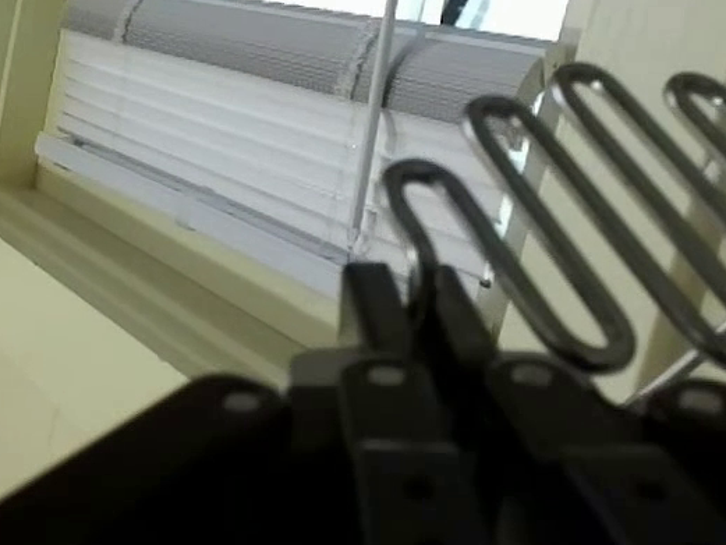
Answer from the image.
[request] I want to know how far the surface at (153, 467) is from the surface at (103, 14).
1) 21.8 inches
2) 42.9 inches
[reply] 2
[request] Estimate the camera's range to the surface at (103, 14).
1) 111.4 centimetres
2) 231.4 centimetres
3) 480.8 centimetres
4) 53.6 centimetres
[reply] 1
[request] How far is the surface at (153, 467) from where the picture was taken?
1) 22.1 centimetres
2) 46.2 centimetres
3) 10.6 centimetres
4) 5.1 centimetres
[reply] 3
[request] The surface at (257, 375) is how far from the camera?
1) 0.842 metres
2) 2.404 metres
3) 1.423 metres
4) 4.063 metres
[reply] 1
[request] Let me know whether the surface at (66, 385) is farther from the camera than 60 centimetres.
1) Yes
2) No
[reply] 1
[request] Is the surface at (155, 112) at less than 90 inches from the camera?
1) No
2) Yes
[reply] 2
